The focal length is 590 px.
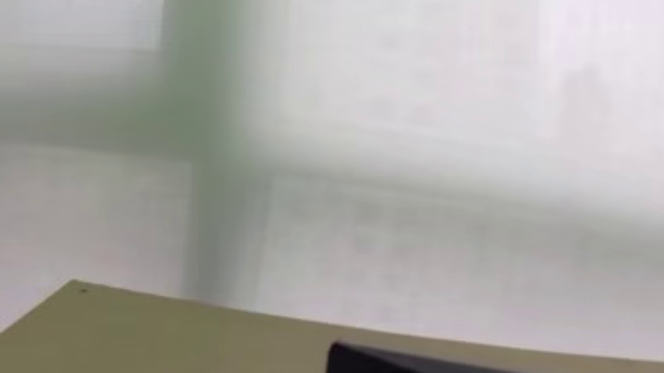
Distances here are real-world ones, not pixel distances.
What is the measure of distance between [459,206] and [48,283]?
1.560ft

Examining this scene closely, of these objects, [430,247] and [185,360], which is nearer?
[185,360]

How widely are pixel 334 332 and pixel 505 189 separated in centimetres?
25.5

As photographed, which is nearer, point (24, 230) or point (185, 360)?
point (185, 360)

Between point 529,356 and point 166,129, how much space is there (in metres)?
0.446

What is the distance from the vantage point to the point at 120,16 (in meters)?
0.580

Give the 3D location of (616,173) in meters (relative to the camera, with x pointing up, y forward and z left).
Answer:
(0.017, 0.648, -0.346)

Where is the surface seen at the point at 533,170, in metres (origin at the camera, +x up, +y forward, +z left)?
(0.019, 0.644, -0.231)

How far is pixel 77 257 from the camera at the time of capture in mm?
617

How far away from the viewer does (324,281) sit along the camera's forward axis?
2.141ft

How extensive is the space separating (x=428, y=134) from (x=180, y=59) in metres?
0.276

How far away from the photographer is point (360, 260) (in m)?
0.651

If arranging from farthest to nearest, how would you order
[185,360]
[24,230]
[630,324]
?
[630,324], [24,230], [185,360]

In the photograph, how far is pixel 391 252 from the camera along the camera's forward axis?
651mm

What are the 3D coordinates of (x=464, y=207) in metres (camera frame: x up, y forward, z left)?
(-0.022, 0.648, -0.149)

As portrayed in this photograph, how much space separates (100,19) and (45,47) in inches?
2.72

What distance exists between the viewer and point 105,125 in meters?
0.598

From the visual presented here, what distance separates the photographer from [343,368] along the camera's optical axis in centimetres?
10.6

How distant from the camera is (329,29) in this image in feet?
2.000

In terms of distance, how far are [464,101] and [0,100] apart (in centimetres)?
51.2

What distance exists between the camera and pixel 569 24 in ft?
2.028

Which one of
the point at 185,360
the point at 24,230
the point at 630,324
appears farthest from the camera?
the point at 630,324

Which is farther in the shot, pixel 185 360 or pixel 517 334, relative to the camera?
pixel 517 334
